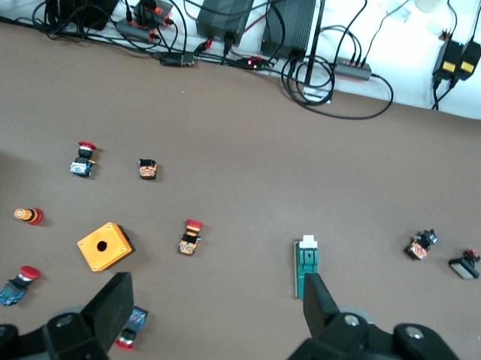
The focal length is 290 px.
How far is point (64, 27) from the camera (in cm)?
78.0
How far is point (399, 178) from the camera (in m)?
0.72
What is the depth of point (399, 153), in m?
0.74
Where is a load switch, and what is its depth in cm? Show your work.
Pixel: (309, 262)
Edges: (294, 267), (317, 267)
Span in the image = 317 − 294 = 23 px
Physical span ≈ 5.0 cm
Depth = focal length × physical span / span in the image = 290 × 5.0 / 23 = 63.0 cm
